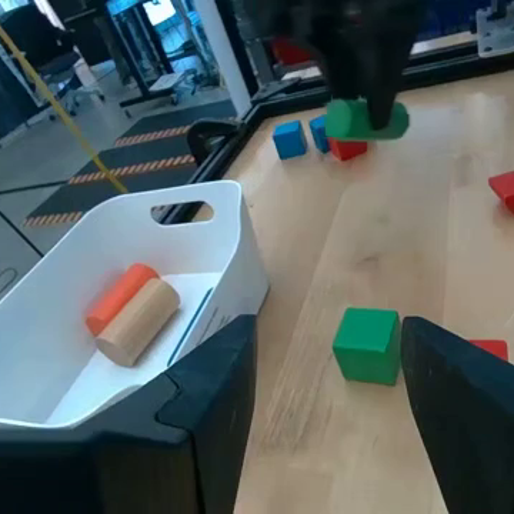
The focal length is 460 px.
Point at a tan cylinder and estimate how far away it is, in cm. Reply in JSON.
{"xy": [139, 321], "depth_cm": 32.1}
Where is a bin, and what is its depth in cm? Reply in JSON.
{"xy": [244, 271], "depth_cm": 31.0}
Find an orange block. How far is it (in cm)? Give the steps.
Pixel: (122, 290)
Endpoints: (87, 324), (149, 267)
Size in pixels = sqrt((149 - 87)^2 + (324 - 267)^2) = 84 px
Physical size ≈ 6.2 cm
Distance = focal length * physical size / size in pixels = 460 * 6.2 / 84 = 34.0 cm
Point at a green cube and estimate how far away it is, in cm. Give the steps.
Pixel: (366, 344)
Endpoints: (365, 382), (369, 308)
Size in pixels = sqrt((369 - 365)^2 + (382 - 308)^2) = 74 px
Physical size ≈ 4.1 cm
Distance = focal length * physical size / size in pixels = 460 * 4.1 / 74 = 25.5 cm
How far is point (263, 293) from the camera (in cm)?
33.8
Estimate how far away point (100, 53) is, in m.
4.267
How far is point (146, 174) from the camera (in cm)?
292.7
